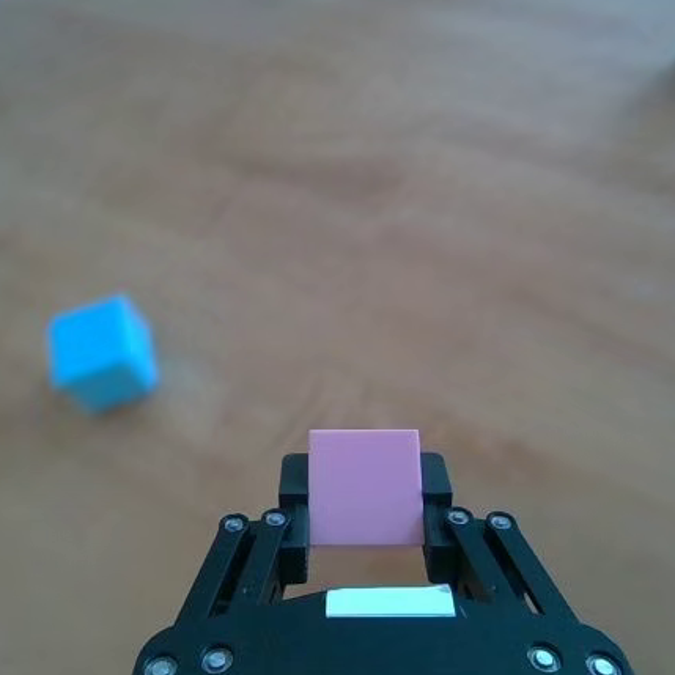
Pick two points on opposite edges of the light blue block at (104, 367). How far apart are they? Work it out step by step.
Real span ≈ 4.2 cm
Opposite edges: (84, 306), (117, 405)
Span in the image = sqrt((117 - 84)^2 + (405 - 306)^2) = 104 px
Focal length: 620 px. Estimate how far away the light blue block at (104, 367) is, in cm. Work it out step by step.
Distance from the camera = focal length * real span / span in the image = 620 * 4.2 / 104 = 25.0 cm
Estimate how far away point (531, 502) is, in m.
0.22
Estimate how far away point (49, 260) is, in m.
0.30
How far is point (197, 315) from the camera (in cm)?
27.4
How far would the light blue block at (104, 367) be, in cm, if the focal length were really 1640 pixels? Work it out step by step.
Distance from the camera = focal length * real span / span in the image = 1640 * 4.2 / 104 = 66.2 cm
